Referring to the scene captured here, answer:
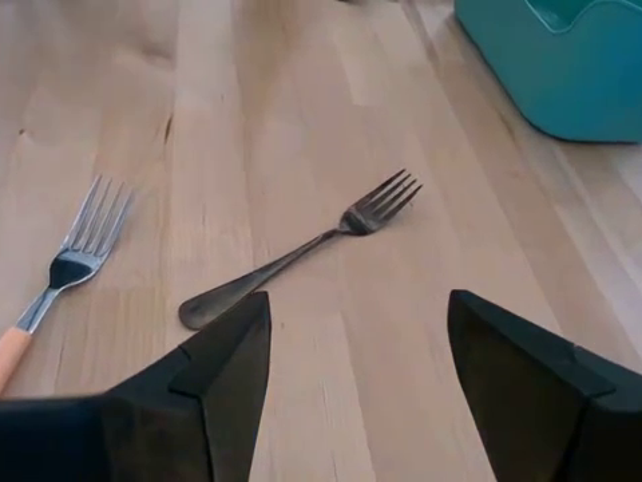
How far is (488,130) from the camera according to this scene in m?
0.38

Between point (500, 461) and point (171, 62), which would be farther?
point (171, 62)

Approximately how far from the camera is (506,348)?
0.258 feet

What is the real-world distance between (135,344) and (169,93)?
19.4cm

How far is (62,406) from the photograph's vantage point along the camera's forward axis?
3.7 cm

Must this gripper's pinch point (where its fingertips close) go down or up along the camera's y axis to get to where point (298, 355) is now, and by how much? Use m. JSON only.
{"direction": "down", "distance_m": 0.041}

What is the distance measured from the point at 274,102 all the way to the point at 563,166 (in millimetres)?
248

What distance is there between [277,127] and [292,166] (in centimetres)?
3.9

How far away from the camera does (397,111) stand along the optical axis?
366 millimetres

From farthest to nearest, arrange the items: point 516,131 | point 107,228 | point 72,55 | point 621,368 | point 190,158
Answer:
1. point 516,131
2. point 72,55
3. point 190,158
4. point 107,228
5. point 621,368

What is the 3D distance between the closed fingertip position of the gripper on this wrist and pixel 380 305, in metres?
0.15

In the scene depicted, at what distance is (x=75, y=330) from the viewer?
0.21m

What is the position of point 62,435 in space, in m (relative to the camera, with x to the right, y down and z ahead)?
(-0.022, 0.016, 0.036)

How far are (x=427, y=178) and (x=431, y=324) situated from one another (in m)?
0.12

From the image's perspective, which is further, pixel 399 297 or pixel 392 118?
pixel 392 118

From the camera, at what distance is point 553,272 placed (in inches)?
11.83

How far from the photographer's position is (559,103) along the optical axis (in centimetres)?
36.4

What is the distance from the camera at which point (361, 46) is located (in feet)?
1.36

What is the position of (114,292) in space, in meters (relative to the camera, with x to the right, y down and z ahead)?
(-0.107, 0.027, 0.226)

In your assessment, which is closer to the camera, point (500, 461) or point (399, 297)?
point (500, 461)

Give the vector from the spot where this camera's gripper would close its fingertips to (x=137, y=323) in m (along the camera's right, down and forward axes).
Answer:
(-0.102, 0.023, 0.110)

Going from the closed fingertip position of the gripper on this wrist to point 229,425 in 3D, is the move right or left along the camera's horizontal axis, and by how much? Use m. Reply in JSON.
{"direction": "left", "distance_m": 0.024}

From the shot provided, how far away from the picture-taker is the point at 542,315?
0.909ft

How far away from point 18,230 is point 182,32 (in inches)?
8.76

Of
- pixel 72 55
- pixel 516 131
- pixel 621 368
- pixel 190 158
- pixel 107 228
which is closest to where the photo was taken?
pixel 621 368

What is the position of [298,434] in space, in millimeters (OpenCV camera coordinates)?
(-10, 91, 206)

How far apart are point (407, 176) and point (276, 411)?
19.2cm
